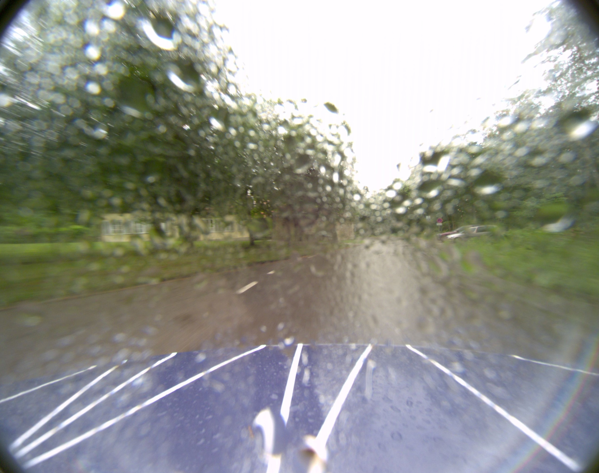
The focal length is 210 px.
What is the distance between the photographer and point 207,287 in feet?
24.4

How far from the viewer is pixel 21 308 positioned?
220 inches

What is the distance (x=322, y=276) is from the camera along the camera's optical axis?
862 centimetres

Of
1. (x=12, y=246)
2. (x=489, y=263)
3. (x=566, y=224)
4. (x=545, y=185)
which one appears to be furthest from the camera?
(x=566, y=224)

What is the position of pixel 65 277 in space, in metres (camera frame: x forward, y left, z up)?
(7.07, 7.91, -1.28)

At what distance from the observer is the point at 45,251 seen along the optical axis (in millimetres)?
14374

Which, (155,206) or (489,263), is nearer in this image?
(489,263)

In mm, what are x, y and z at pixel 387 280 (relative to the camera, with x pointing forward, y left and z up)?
(7661, -3155, -1533)

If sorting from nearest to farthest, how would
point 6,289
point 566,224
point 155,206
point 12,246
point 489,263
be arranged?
point 6,289 < point 489,263 < point 155,206 < point 12,246 < point 566,224

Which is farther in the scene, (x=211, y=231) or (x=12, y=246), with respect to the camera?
(x=211, y=231)

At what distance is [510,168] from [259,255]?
3952cm

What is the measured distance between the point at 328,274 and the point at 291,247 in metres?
10.2

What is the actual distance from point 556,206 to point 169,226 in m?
47.5

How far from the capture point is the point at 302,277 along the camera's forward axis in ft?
28.9

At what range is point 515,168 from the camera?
27636 millimetres

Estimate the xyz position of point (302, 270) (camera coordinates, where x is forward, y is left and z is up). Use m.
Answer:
(10.60, -0.09, -1.57)

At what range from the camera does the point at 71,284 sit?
6801 mm

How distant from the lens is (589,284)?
5.30 meters

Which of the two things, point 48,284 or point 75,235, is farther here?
point 75,235

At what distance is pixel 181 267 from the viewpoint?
9.46 m

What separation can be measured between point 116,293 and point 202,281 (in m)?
2.67

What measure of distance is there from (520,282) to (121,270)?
1403 cm

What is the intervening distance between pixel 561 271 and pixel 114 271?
1459 centimetres
